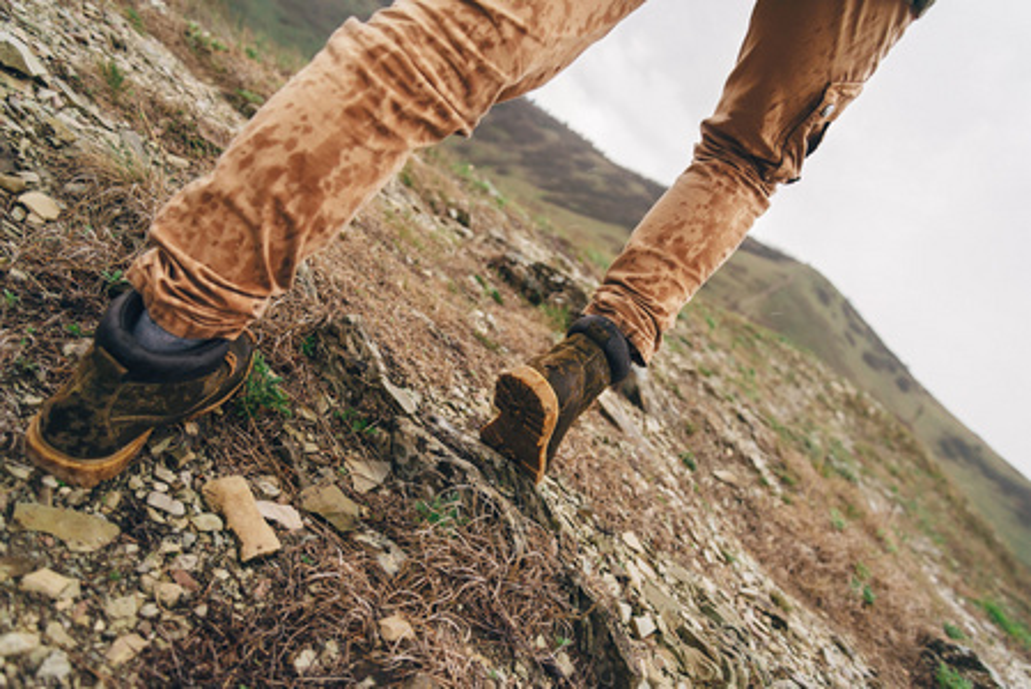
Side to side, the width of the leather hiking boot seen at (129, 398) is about 111 millimetres.
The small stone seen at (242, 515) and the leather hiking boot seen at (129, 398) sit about 168 millimetres from each other.
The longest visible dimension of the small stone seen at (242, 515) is 99 millimetres.
